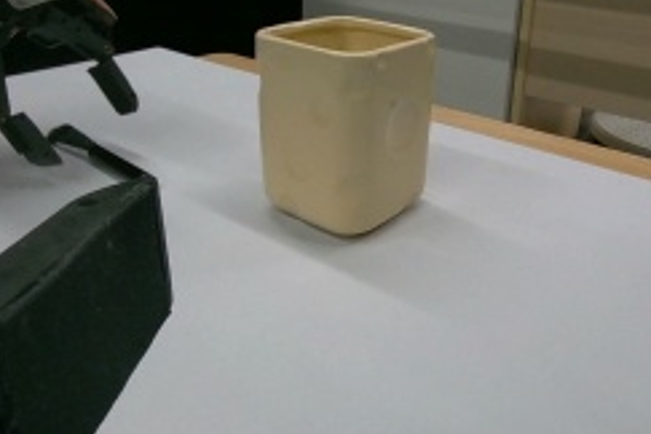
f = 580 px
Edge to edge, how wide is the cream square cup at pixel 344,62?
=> 97mm.
